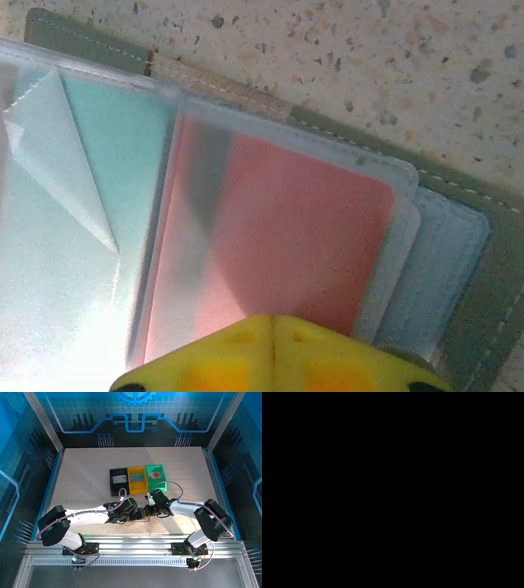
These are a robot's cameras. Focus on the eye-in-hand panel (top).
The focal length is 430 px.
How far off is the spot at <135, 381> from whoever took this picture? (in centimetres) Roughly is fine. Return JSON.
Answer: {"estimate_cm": 7}
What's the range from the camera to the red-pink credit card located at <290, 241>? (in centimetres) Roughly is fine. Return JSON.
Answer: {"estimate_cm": 9}
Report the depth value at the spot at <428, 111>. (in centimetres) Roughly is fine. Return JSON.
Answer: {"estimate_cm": 8}
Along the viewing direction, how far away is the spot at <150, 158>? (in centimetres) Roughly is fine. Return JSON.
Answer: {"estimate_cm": 10}
